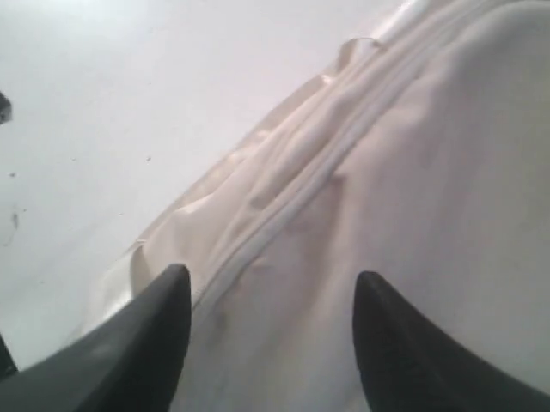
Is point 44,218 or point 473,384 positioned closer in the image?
point 473,384

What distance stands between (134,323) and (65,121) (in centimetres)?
44.9

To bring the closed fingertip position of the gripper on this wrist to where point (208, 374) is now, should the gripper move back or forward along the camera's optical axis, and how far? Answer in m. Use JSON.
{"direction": "forward", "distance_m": 0.171}

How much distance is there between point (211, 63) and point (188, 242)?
21.9cm

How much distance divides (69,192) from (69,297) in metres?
0.107

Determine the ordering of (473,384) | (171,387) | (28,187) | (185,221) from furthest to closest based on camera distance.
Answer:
(28,187), (185,221), (171,387), (473,384)

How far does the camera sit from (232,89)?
1.437 ft

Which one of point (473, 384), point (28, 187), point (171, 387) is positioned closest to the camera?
point (473, 384)

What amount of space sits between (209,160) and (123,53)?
17.6cm

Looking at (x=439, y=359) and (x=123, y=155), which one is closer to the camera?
(x=439, y=359)

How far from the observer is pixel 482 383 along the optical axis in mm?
69

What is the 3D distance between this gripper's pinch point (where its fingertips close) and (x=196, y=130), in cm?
33.5

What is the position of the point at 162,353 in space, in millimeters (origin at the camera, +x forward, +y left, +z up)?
(93, 24, -36)

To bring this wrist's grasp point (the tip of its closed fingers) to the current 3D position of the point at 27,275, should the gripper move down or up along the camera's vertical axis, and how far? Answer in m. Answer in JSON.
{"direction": "down", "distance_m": 0.056}

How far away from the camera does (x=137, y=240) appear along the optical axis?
41.0 cm

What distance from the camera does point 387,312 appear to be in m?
0.094

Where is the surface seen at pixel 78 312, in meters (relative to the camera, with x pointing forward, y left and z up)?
(0.406, 0.185, -0.120)

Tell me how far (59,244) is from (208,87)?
0.721ft

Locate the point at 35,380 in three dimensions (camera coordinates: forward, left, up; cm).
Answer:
(6.4, 3.6, -2.9)

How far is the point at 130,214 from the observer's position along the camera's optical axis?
0.422 metres

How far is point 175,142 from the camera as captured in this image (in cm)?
43.4

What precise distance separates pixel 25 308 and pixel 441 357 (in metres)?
0.448

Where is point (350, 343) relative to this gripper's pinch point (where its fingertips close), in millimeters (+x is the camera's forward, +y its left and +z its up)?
(157, -50, -70)

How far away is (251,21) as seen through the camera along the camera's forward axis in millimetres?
457

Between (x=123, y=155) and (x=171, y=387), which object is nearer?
(x=171, y=387)

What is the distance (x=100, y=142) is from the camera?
455 mm

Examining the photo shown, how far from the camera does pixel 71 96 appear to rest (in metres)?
0.481
